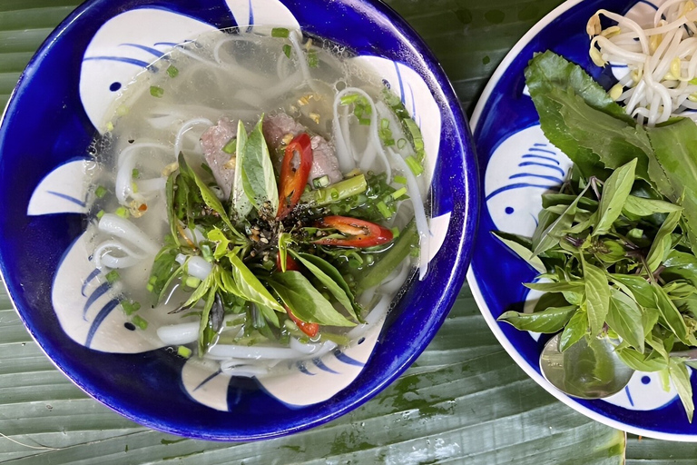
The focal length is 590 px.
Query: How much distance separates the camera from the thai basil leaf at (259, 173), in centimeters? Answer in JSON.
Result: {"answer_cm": 24.5}
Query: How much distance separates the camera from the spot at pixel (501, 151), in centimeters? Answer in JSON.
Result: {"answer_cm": 28.8}
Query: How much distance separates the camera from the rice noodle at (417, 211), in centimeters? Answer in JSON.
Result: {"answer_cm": 27.8}
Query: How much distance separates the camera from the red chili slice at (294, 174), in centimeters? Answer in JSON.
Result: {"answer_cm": 26.2}
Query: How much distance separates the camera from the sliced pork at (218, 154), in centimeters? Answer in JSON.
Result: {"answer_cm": 27.5}
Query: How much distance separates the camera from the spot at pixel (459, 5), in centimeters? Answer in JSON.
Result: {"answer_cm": 29.9}
